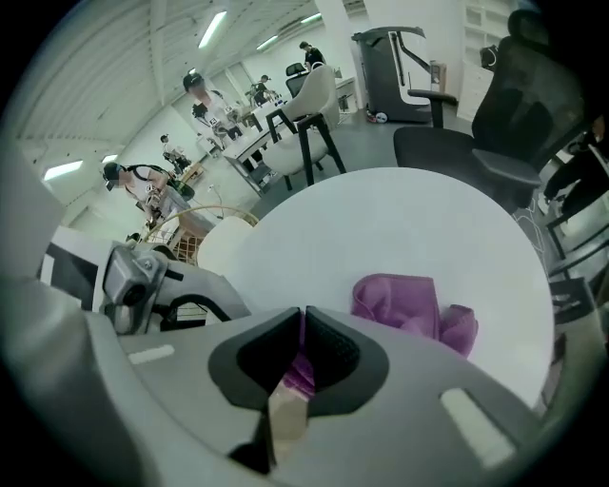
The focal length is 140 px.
By my estimate, the spot at (273, 297) is 19.3 centimeters from the camera.
The 3D distance between the spot at (421, 214) and the spot at (343, 140) comes to 166.6 centimeters.
The estimated distance from the spot at (291, 124) to the spot at (400, 282) is 116.3 centimeters.
As the crow flies, the spot at (273, 297) to the spot at (233, 235) is 47.1 centimeters.
Measured from the camera, the spot at (421, 214) is 15.3 centimeters away.
